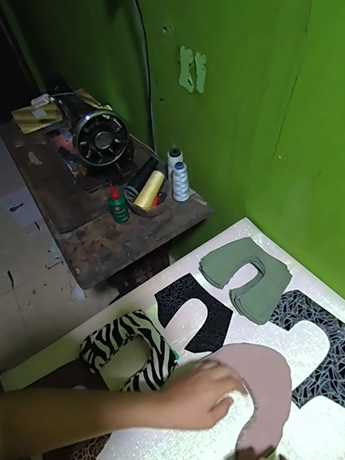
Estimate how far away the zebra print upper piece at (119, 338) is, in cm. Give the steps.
Edges: (107, 323), (158, 390)
Real size ≈ 15.4 cm
Size in pixels = √((158 - 107)² + (390 - 323)²) = 84 px
Focal length ≈ 260 px
Depth = focal length × real size / size in pixels = 260 × 15.4 / 84 = 47.7 cm
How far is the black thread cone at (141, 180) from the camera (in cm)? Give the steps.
Edges: (154, 157), (127, 197)
Real size ≈ 12.8 cm
Size in pixels = √((154 - 127)² + (197 - 157)²) = 48 px
Depth = focal length × real size / size in pixels = 260 × 12.8 / 48 = 69.3 cm
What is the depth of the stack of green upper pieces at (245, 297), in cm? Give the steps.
Edges: (202, 257), (273, 312)
Real size ≈ 19.1 cm
Size in pixels = √((273 - 202)² + (312 - 257)²) = 90 px
Depth = focal length × real size / size in pixels = 260 × 19.1 / 90 = 55.2 cm
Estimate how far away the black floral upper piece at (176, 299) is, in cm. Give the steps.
Edges: (158, 291), (221, 347)
Real size ≈ 17.2 cm
Size in pixels = √((221 - 158)² + (347 - 291)²) = 84 px
Depth = focal length × real size / size in pixels = 260 × 17.2 / 84 = 53.2 cm
